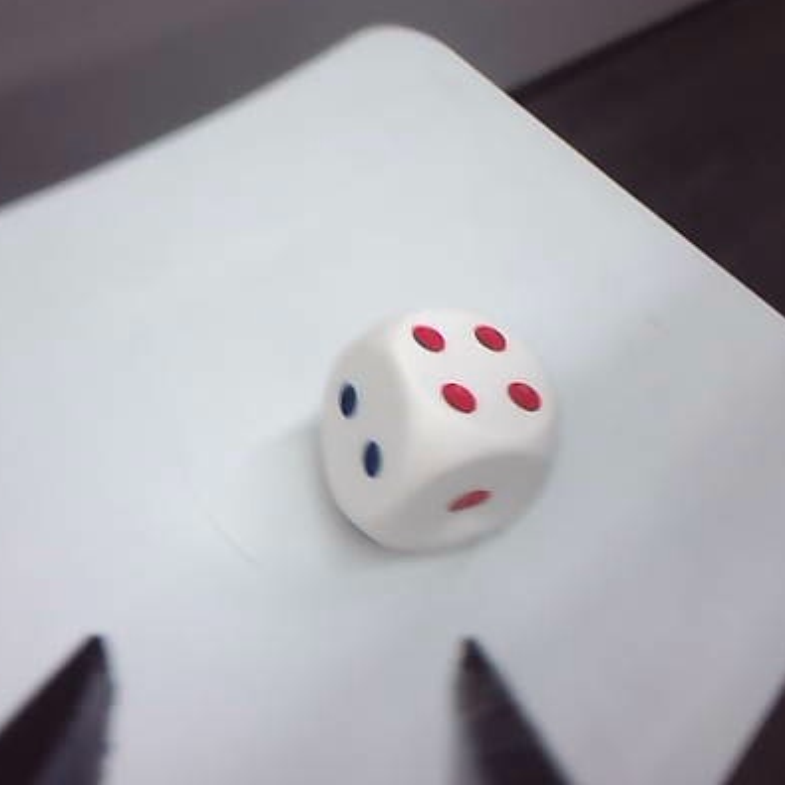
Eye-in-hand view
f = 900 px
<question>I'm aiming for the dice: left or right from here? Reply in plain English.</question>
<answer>That's right.</answer>
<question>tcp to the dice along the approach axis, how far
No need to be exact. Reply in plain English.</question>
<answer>22 centimeters from the fingertips.</answer>
